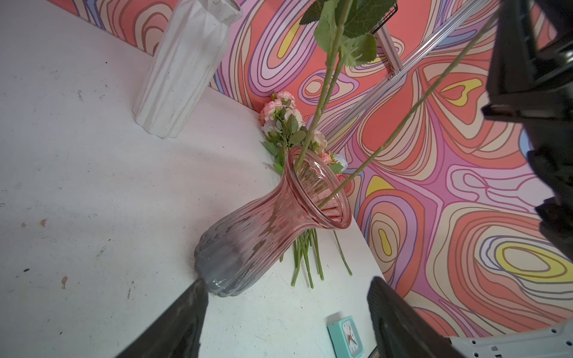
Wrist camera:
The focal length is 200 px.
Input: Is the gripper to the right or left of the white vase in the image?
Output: right
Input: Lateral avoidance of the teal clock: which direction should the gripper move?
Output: left
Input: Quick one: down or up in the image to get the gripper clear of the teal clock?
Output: up
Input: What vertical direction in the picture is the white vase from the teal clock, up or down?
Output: up
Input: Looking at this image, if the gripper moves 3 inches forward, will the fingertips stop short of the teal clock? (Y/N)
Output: Y
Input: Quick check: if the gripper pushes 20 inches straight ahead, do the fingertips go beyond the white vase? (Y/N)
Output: Y
